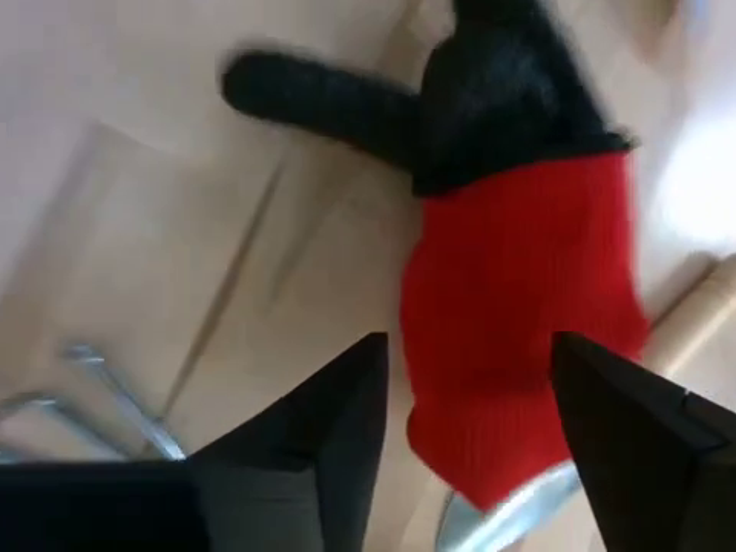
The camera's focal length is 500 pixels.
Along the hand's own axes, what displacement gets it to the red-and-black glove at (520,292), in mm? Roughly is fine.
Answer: 11mm right, then 9mm up, then 17mm forward
